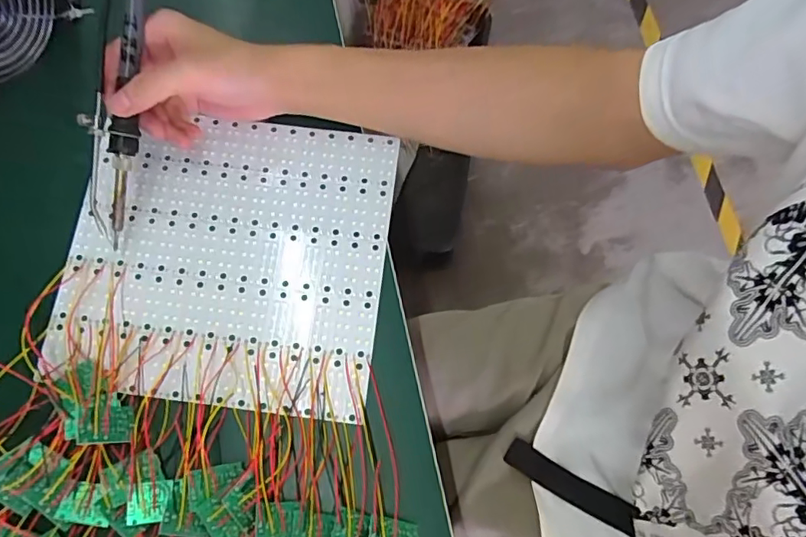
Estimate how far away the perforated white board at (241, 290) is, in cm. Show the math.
Edges: (72, 242), (383, 281)
Actual span ≈ 24.0 cm
Span in the image = √((383 - 72)² + (281 - 242)²) = 313 px
Focal length ≈ 540 px
Depth = focal length · actual span / span in the image = 540 · 24.0 / 313 = 41.4 cm
